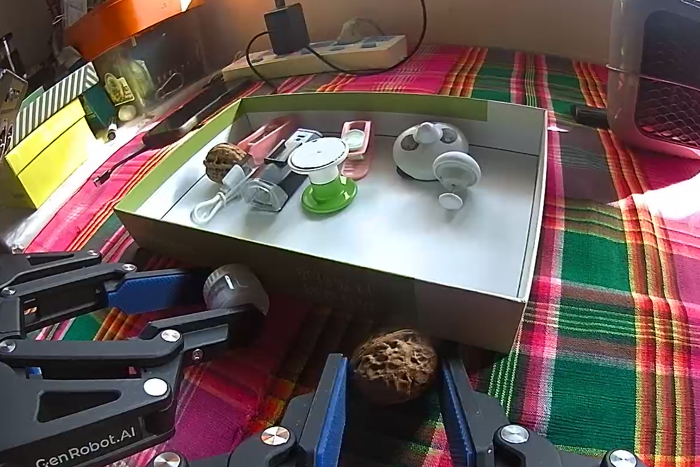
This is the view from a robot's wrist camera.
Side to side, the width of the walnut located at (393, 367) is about 1 inch.
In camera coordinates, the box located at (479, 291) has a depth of 4 inches.
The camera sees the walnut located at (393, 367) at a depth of 4 inches.
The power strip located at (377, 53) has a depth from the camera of 14 inches.
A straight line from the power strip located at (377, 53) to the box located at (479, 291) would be 14 inches long.
